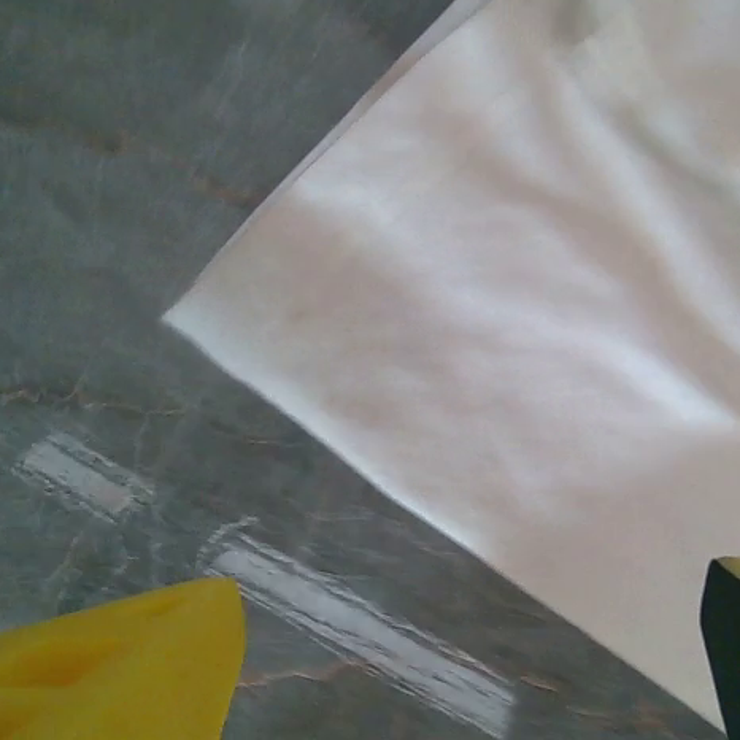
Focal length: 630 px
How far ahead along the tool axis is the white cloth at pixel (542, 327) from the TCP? 8.5 centimetres
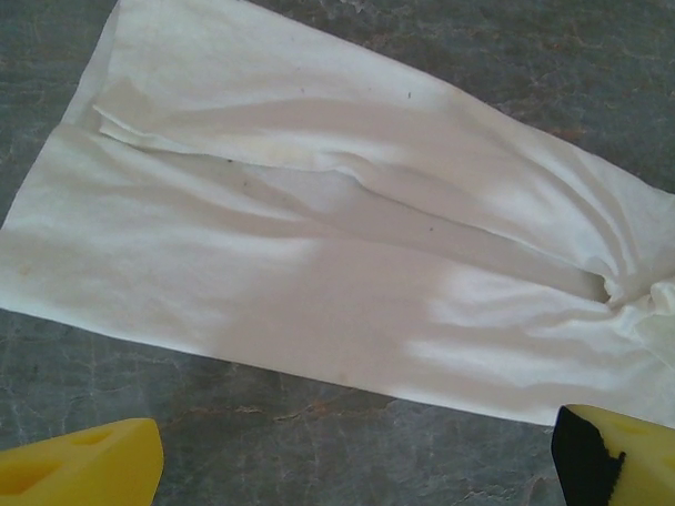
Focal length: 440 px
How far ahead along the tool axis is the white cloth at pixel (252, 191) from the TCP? 20.6 centimetres
